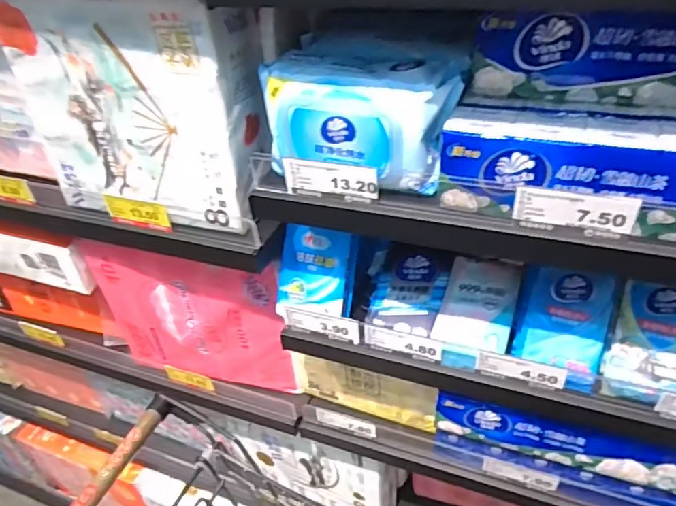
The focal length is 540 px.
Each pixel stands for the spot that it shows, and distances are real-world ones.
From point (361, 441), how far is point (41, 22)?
64.5 cm

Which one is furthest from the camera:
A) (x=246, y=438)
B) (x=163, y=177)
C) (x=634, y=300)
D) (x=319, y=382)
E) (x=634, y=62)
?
(x=246, y=438)

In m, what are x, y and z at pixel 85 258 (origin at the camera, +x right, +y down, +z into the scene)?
(-0.372, 0.010, 0.784)

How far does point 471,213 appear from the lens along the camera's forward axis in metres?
0.49

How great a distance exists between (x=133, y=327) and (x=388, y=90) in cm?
58.8

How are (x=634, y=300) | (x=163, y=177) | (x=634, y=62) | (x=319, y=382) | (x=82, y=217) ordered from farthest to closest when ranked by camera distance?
1. (x=319, y=382)
2. (x=82, y=217)
3. (x=163, y=177)
4. (x=634, y=300)
5. (x=634, y=62)

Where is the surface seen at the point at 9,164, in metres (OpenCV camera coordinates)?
(-0.476, -0.127, 0.781)

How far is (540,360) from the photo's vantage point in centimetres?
57.3

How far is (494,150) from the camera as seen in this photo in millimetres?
444

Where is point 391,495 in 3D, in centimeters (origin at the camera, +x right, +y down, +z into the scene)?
(9.6, 43.8, 93.5)

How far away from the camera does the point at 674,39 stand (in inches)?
16.78

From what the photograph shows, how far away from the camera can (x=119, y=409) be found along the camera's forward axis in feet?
3.96

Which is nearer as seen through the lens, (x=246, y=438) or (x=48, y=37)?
(x=48, y=37)

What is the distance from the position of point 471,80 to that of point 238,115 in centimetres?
23.2

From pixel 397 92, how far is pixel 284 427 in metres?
0.55

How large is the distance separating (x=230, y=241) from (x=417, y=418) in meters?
0.36

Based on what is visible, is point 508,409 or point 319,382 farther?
point 319,382

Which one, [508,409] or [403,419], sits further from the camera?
[403,419]

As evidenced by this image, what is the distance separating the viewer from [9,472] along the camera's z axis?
1.49 m

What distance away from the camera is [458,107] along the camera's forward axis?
1.593 ft

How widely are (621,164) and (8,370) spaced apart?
53.95 inches

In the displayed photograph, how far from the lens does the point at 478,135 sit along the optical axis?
448 mm

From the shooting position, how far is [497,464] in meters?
0.68
